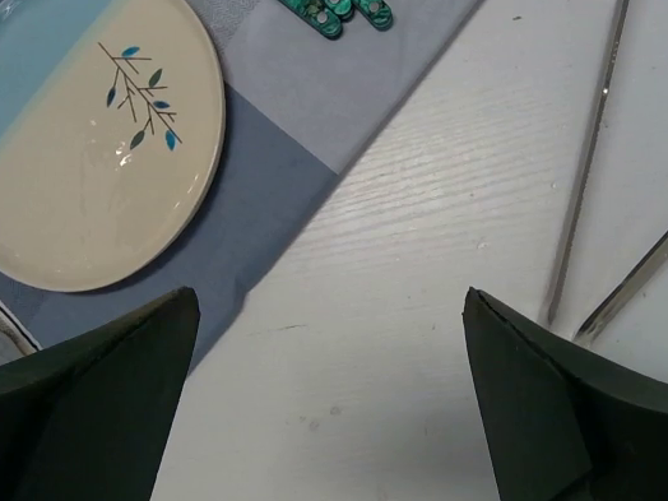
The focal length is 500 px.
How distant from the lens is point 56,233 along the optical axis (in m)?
0.32

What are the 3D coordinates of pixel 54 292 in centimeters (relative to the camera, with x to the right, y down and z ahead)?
(-18.0, 2.7, 32.5)

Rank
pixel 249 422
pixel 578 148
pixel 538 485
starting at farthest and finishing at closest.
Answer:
pixel 249 422 → pixel 578 148 → pixel 538 485

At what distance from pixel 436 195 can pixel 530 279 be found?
6.5cm

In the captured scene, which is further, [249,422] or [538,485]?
[249,422]

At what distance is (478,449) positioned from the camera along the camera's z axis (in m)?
0.25

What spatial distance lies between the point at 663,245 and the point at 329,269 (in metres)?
0.17

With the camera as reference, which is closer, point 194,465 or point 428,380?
point 428,380

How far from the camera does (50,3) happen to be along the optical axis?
332 mm

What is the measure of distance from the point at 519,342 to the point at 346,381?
0.18 metres

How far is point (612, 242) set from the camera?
0.24 metres

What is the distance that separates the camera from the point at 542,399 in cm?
9.0

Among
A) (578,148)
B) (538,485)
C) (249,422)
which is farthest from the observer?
(249,422)

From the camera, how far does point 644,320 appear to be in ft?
0.77

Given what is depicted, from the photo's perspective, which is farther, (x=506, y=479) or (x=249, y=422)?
(x=249, y=422)

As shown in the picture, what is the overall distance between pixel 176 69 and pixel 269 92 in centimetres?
6.2

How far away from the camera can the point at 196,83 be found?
299mm

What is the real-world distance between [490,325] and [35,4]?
0.37m

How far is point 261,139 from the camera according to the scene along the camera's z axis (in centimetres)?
28.9

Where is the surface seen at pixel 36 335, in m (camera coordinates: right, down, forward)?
(-0.192, 0.055, 0.327)

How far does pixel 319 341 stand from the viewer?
10.95 inches

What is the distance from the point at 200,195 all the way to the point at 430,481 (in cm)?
20.0

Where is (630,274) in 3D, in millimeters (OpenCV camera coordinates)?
(145, 12, 238)
